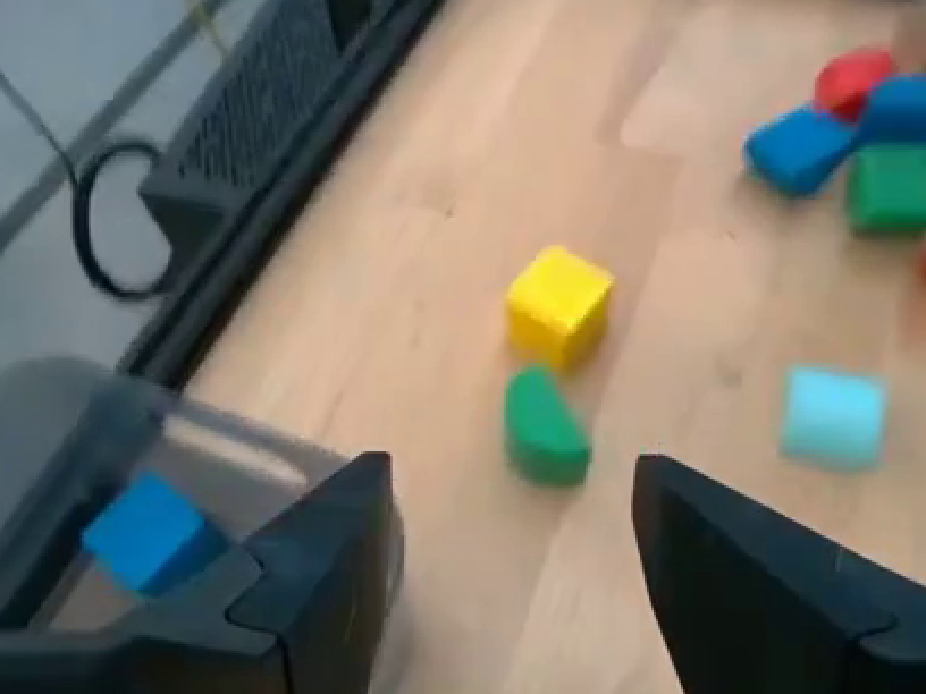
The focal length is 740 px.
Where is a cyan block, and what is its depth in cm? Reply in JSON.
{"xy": [831, 416], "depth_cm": 25.3}
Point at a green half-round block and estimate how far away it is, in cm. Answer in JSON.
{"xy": [548, 427], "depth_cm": 24.5}
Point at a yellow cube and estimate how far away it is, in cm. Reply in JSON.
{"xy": [559, 302], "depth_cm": 27.1}
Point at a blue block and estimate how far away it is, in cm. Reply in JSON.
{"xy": [150, 531], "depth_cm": 23.4}
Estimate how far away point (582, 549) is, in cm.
25.4
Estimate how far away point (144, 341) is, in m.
0.291
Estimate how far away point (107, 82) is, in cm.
177.8
